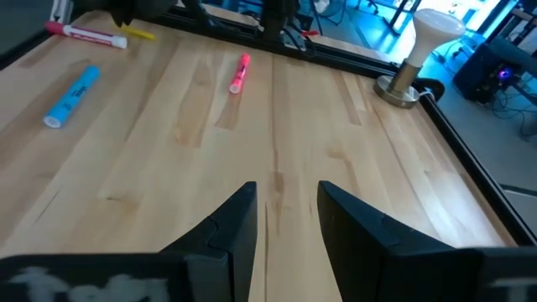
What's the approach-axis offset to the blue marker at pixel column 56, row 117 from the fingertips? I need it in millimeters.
203
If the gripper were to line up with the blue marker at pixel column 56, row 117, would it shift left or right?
left
